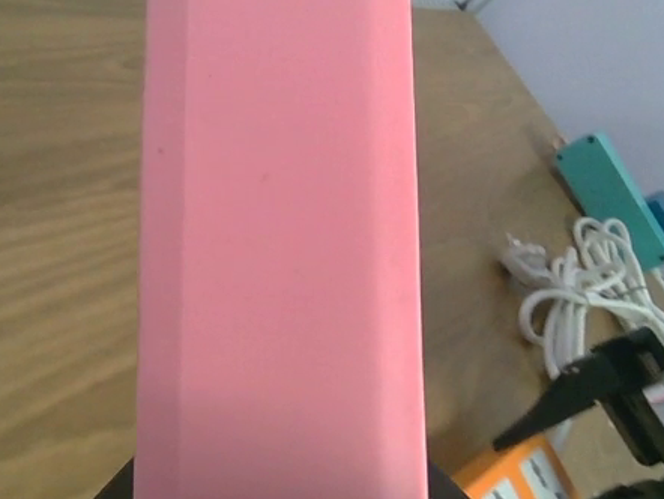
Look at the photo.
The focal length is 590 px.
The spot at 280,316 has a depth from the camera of 61 mm.
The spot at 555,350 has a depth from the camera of 451 mm.
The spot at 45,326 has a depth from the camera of 225 mm.
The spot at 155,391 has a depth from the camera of 59 mm.
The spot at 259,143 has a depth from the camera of 64 mm.
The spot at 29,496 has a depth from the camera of 192 mm.
